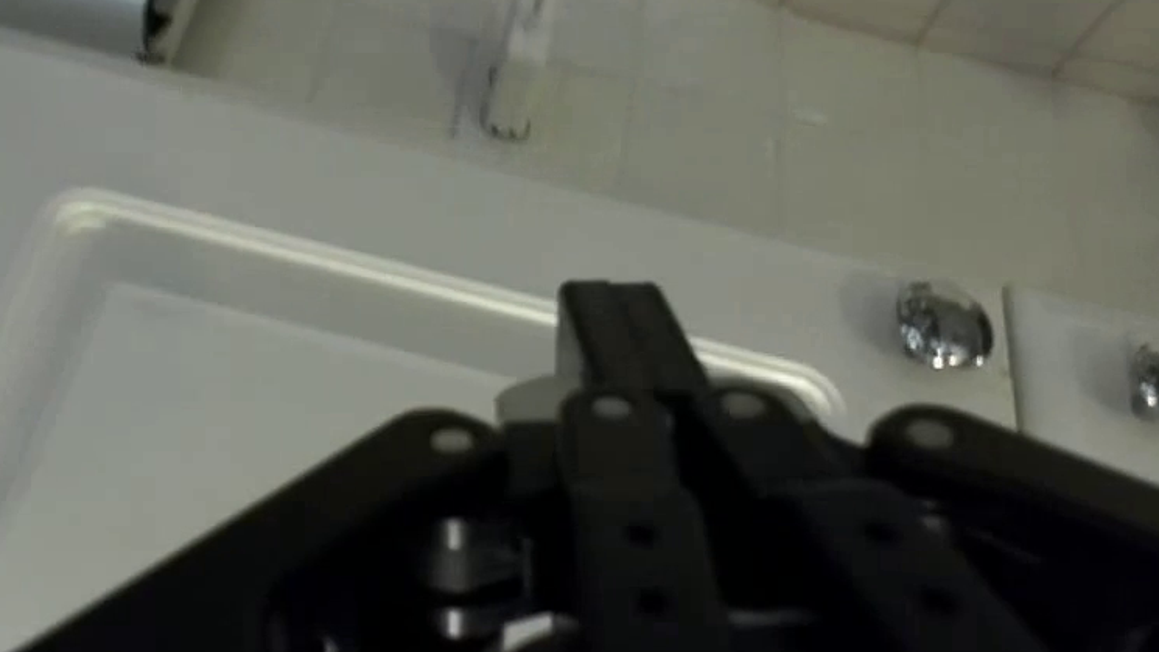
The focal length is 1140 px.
Q: Could you tell me the width of the knob located at [940, 318] in meters? Digits only.
A: 0.028
